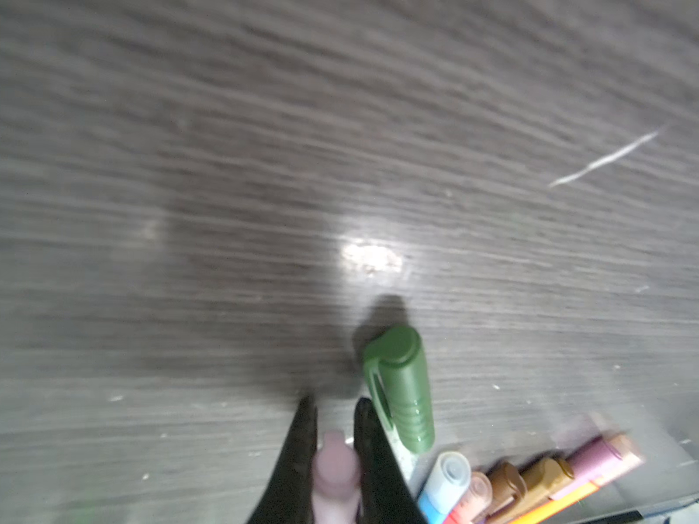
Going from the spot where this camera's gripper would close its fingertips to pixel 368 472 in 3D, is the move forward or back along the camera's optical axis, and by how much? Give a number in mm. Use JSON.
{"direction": "back", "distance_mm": 29}

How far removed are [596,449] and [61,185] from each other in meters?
0.279

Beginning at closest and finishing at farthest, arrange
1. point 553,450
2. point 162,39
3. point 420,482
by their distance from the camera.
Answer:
point 162,39
point 420,482
point 553,450

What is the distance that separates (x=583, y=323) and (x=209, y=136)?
12.7 centimetres

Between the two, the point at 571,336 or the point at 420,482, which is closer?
the point at 571,336

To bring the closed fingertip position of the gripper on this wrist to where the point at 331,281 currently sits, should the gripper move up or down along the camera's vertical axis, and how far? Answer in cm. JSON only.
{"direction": "up", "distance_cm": 4.3}

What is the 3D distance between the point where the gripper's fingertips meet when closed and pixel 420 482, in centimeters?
11.1

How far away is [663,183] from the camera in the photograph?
76 millimetres

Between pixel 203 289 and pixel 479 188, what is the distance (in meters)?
0.061

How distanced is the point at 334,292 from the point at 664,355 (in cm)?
16.6

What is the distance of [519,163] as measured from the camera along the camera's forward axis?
2.43 inches

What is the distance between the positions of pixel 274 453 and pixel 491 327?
89 millimetres

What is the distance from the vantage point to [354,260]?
0.066 metres

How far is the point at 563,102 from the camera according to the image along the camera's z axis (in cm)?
5.6

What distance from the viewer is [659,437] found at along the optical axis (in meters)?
0.239

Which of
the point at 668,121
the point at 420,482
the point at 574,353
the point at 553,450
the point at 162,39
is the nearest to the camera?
the point at 162,39

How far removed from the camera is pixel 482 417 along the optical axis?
13.7 cm

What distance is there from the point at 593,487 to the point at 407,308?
244 mm

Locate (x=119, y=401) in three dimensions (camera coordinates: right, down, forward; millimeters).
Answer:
(-61, 34, 75)

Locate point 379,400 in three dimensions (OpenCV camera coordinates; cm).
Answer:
(0.9, 3.8, 8.9)

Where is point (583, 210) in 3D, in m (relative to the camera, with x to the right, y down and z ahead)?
(0.057, -0.012, 0.074)

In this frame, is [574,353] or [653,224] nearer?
[653,224]

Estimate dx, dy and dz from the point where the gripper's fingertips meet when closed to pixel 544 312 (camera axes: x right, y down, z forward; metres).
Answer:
(0.068, -0.032, 0.001)

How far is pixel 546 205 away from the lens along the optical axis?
0.231 feet

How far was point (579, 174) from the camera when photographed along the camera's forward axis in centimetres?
6.7

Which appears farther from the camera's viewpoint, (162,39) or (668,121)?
(668,121)

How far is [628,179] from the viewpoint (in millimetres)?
72
